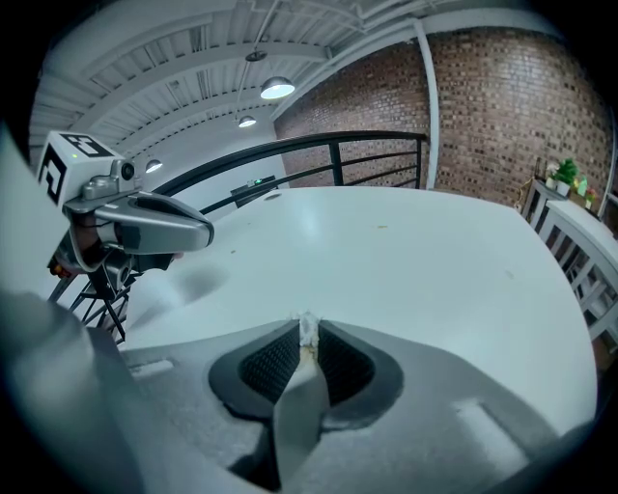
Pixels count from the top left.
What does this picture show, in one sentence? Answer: It shows a wide-angle view from my gripper over a mostly bare white table, with another gripper on the left and a brick wall in the background.
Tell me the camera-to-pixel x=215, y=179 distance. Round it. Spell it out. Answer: Four hundred sixty-one centimetres
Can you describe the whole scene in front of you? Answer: My gripper's jaws are at the bottom of the view, holding a pale, slender object above a white tabletop, and another metallic gripper with black and white markers is on the left. Behind the table are a dark railing and a brick wall, with lamps hanging from a white beamed ceiling. On the right are a white slatted railing and some green plants.
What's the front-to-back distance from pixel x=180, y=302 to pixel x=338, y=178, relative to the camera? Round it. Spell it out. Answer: Eighty-nine centimetres
